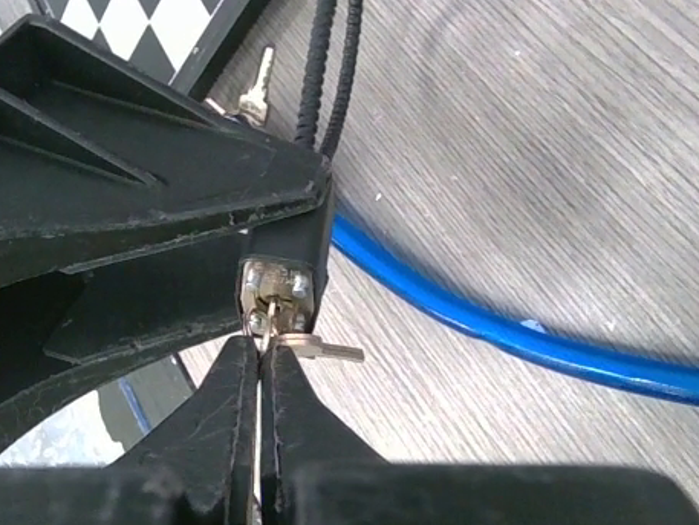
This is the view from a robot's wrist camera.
**What's the distance to the point at x=263, y=45 from the camera position?**
Estimated at 315 millimetres.

**am i right that the point at x=81, y=280 is further from camera than the point at x=39, y=117**
Yep.

**Which is at less depth: the point at x=178, y=313 or the point at x=224, y=0?**
The point at x=178, y=313 is closer to the camera.

